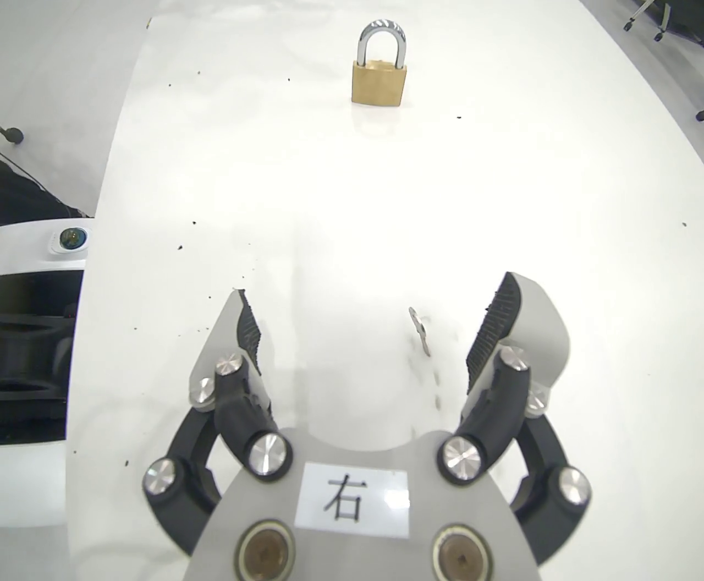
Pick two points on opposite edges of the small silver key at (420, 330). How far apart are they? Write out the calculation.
True size ≈ 3.2 cm
Edge pixels: (411, 307), (430, 355)
Apparent size = √((430 − 411)² + (355 − 307)²) = 52 px
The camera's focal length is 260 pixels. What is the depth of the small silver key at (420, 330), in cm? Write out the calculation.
Depth = focal length × true size / apparent size = 260 × 3.2 / 52 = 16.0 cm
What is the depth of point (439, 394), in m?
0.154
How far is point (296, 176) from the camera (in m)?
0.204
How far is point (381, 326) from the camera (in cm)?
16.6
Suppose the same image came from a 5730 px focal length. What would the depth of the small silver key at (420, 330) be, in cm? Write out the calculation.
Depth = focal length × true size / apparent size = 5730 × 3.2 / 52 = 352.6 cm
